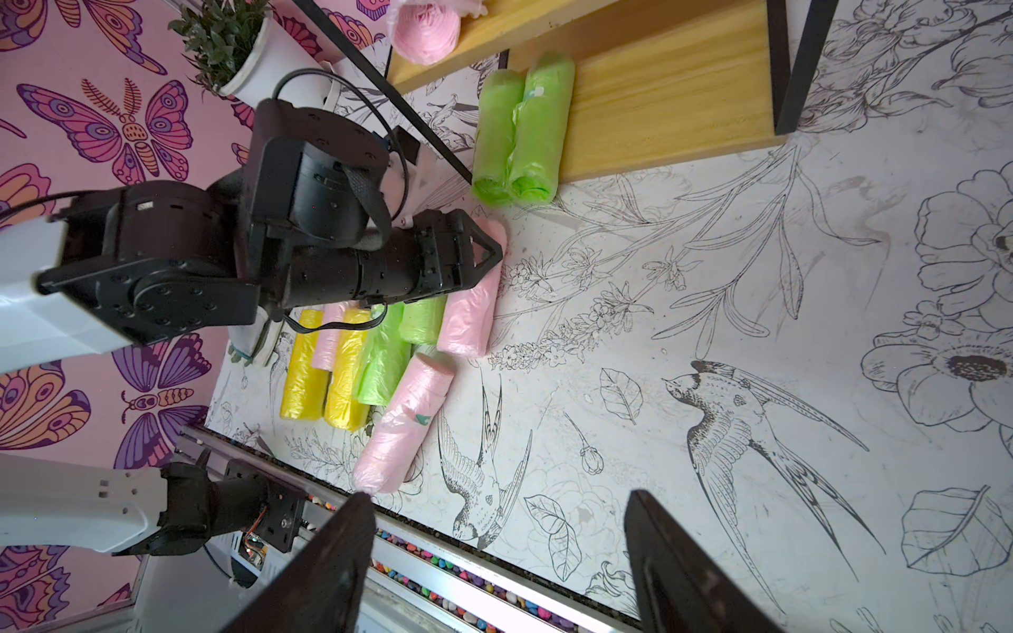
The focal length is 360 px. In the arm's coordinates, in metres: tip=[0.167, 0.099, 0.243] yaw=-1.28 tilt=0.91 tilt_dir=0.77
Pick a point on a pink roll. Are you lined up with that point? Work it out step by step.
Pink roll: at (399, 431)
Spot straight below the gripper: (649, 462)
Offset right in the picture ≈ -0.230 m
Offset up in the picture ≈ 0.020 m
Picture right, in the arm's axes = (cos(yaw), sin(yaw)) = (cos(-1.28), sin(-1.28)) = (0.287, -0.958)
Picture up, in the arm's axes = (-sin(yaw), cos(yaw)) = (0.958, 0.287)
Move = offset right × picture right + offset up × picture up = -0.230 × (0.287, -0.958) + 0.020 × (0.958, 0.287) = (-0.047, 0.226) m
Goal = tip + move = (0.167, 0.099) + (-0.047, 0.226) = (0.120, 0.325) m
Distance to move = √((-0.047)² + 0.226²) = 0.231 m
Lined up (within 0.02 m)? 0.231 ≥ 0.02, so no
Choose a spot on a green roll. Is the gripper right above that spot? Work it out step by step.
Green roll: at (540, 115)
Spot straight below the gripper: (649, 462)
Offset right in the picture ≈ -0.056 m
Offset up in the picture ≈ 0.300 m
Picture right, in the arm's axes = (cos(yaw), sin(yaw)) = (cos(-1.28), sin(-1.28)) = (0.287, -0.958)
Picture up, in the arm's axes = (-sin(yaw), cos(yaw)) = (0.958, 0.287)
Move = offset right × picture right + offset up × picture up = -0.056 × (0.287, -0.958) + 0.300 × (0.958, 0.287) = (0.271, 0.140) m
Goal = tip + move = (0.167, 0.099) + (0.271, 0.140) = (0.438, 0.239) m
Distance to move = √(0.271² + 0.140²) = 0.305 m
Lined up (within 0.02 m)? 0.305 ≥ 0.02, so no
